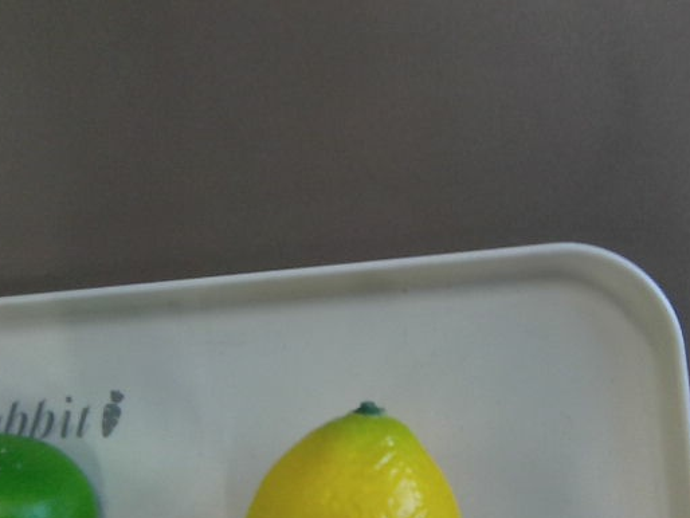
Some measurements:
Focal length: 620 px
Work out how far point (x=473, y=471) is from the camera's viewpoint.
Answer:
20.3 cm
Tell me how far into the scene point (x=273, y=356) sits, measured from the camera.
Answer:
22.0 cm
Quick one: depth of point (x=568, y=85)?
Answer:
20.5 cm
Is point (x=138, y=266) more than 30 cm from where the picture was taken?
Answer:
Nope
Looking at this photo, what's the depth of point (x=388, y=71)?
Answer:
21.8 cm
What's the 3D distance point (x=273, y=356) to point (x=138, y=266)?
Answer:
6.2 cm
